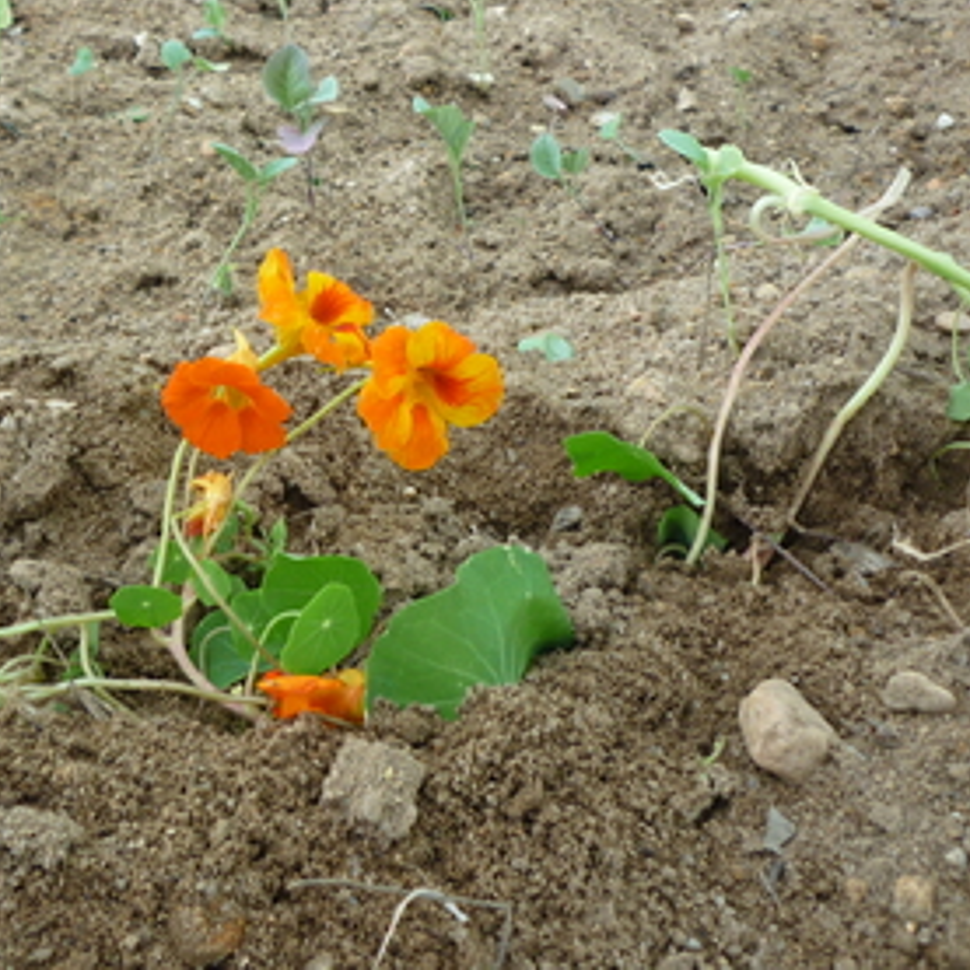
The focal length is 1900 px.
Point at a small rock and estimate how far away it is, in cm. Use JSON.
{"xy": [376, 786], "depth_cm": 61.7}
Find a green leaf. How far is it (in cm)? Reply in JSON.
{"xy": [470, 635], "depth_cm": 67.0}
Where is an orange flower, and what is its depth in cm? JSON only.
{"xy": [425, 390], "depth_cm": 67.7}
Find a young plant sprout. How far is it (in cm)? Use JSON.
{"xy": [299, 103], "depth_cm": 92.8}
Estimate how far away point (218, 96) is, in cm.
111.8
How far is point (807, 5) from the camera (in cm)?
123.0
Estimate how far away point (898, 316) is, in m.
0.828
